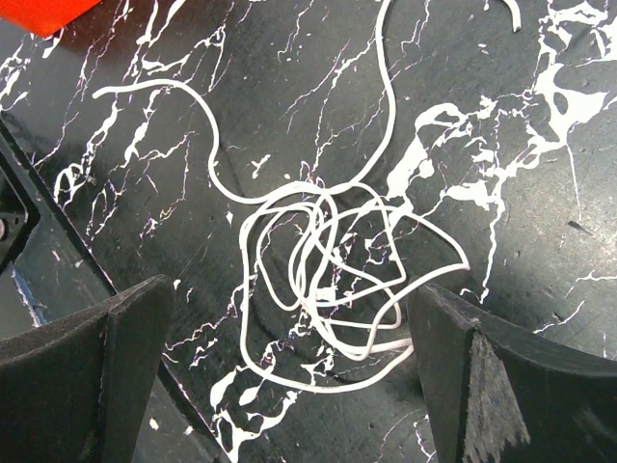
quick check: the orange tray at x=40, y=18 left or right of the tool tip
left
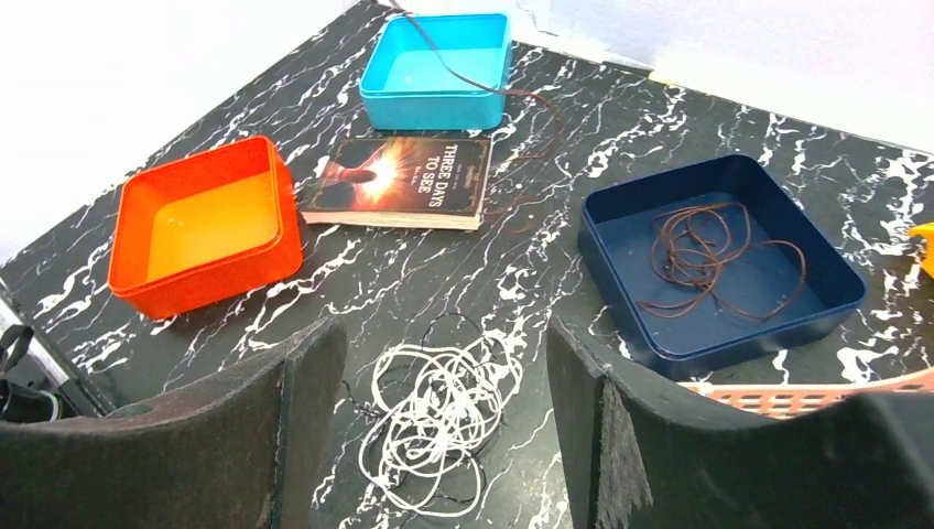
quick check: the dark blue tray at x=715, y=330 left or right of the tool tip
right
